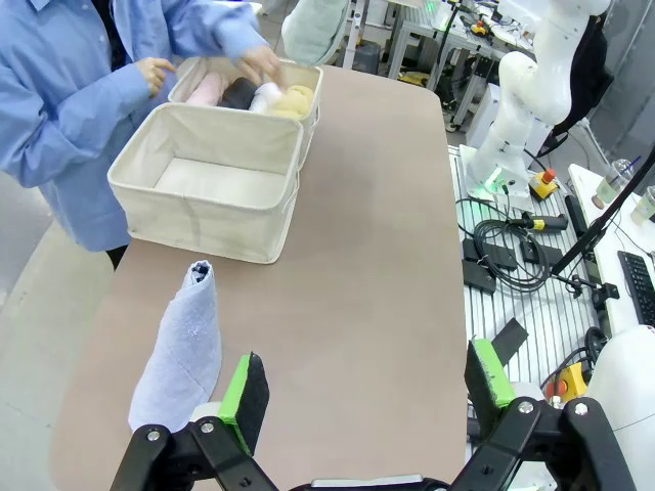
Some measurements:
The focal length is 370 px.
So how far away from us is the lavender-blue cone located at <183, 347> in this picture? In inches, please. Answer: 16.0
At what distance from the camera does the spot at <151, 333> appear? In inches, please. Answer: 19.8
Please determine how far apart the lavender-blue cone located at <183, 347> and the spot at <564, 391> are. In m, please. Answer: 0.753
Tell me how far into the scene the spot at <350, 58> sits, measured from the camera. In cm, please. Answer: 214.6
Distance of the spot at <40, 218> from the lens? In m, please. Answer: 1.622
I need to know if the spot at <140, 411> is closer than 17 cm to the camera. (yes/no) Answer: no
